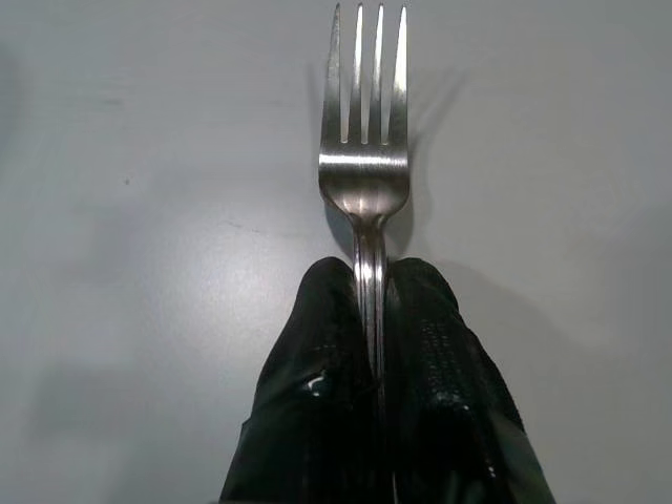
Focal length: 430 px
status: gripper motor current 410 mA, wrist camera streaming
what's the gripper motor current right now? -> 410 mA
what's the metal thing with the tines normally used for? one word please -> eating
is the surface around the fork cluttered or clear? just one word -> clear
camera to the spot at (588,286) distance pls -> 11.1 cm
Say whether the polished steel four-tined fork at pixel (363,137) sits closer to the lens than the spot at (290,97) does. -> Yes
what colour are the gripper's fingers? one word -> black
